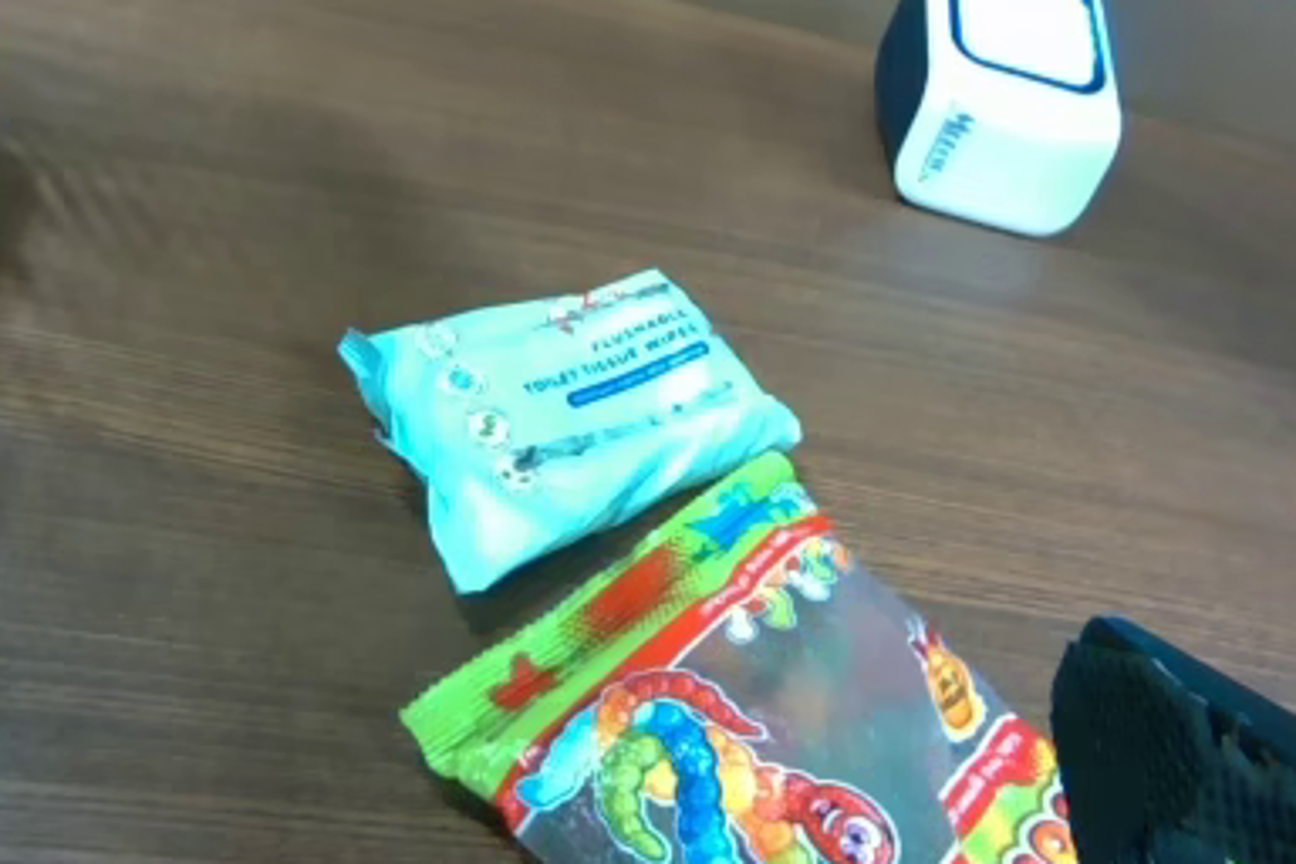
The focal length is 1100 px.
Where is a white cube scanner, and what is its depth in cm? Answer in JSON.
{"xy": [1004, 89], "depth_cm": 46.5}
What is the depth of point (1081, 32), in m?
0.494
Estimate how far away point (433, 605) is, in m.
0.282
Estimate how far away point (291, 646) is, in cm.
26.4
